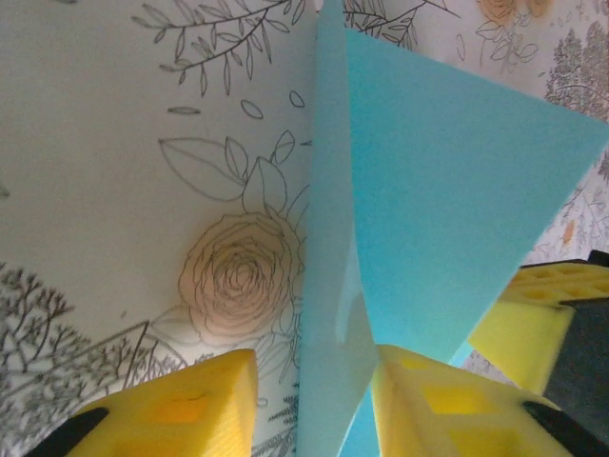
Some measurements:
Of the two, point column 575, row 85 and point column 400, row 203, which one is farther back? Return JSON.

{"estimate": "point column 575, row 85"}

How far does point column 189, row 347 sit from point column 130, row 369 (cm)? Return JSON.

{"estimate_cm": 1.6}

Determine whether point column 144, row 248 is positioned at a distance of less than 21 centimeters from the camera. Return JSON.

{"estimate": true}

